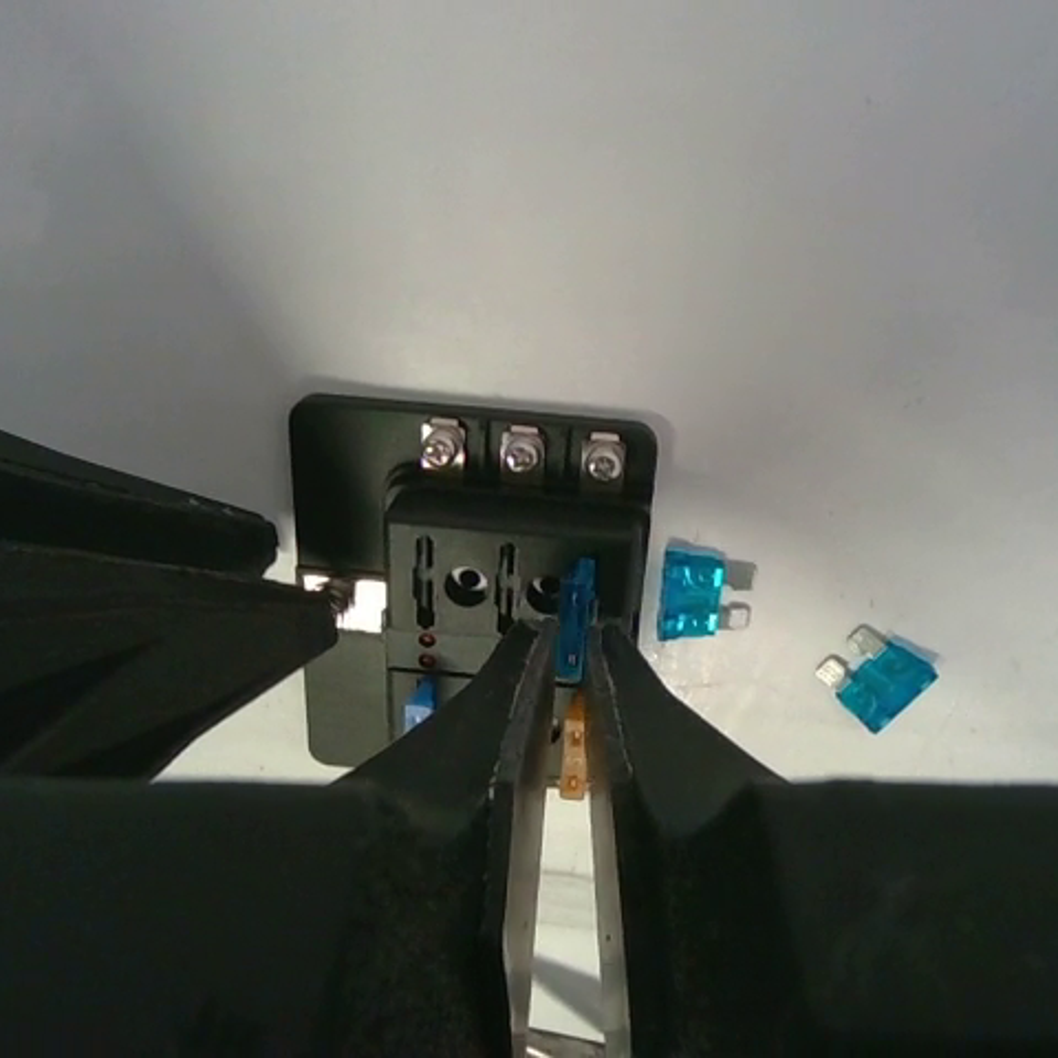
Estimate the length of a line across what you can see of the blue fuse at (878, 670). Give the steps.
Actual size: about 1.7 cm
Endpoints: (844, 705), (902, 648)
Size in the image = sqrt((902 - 844)^2 + (705 - 648)^2) = 81 px
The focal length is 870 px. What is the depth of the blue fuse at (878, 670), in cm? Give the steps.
Distance from the camera = focal length * actual size / size in the image = 870 * 1.7 / 81 = 18.3 cm
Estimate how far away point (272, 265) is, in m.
0.151
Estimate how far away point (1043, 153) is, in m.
0.137
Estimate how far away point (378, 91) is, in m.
0.139
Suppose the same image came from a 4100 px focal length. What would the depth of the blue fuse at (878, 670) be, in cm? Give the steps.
Distance from the camera = focal length * actual size / size in the image = 4100 * 1.7 / 81 = 86.0 cm
